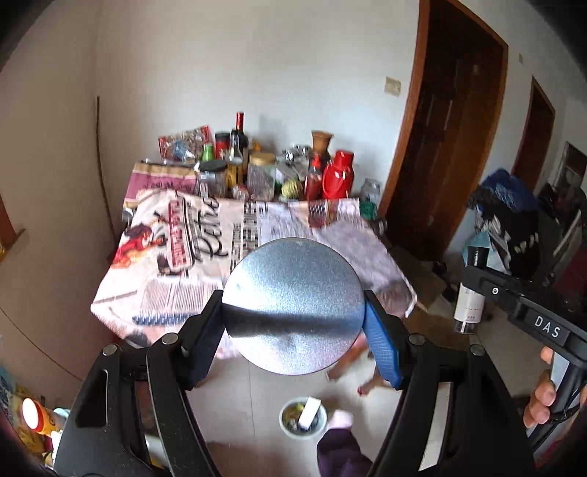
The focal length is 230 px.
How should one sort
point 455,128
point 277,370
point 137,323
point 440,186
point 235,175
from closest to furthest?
point 277,370, point 137,323, point 235,175, point 455,128, point 440,186

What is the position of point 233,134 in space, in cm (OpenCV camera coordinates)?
(-20.1, -34.3, 69.3)

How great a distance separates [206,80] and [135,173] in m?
0.448

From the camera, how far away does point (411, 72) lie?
2.456 ft

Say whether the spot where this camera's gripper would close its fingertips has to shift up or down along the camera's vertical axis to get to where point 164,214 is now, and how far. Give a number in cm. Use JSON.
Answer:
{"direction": "up", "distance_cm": 9.5}

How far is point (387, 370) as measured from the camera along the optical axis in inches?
2.67

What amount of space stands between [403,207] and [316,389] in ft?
5.528

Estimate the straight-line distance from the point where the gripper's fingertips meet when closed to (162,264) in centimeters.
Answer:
45.0

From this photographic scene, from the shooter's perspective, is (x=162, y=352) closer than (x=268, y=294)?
Yes

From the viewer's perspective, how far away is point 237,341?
3.81 inches

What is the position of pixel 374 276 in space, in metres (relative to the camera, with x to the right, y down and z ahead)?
(0.194, 0.094, 0.511)

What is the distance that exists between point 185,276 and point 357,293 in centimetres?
44.2

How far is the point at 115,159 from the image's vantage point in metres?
0.752

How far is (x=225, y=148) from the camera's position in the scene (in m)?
0.739

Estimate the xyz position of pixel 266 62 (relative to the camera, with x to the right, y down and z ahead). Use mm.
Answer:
(-103, -673, 683)

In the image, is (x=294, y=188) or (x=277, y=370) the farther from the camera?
(x=294, y=188)

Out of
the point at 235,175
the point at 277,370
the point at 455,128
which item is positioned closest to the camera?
the point at 277,370

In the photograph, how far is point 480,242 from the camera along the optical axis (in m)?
1.067

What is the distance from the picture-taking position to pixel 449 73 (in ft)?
3.449

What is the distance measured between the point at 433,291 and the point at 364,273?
558 mm

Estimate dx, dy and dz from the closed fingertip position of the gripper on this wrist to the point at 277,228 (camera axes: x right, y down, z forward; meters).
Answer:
(-0.044, -0.058, 0.495)

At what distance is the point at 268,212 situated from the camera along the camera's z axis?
26.86 inches

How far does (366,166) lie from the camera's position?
1.046m

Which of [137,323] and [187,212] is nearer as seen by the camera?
[137,323]

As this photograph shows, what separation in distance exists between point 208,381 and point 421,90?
94.57 inches

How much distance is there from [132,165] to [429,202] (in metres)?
2.044

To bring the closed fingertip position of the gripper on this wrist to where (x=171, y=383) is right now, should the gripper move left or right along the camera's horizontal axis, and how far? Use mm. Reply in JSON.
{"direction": "left", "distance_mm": 36}
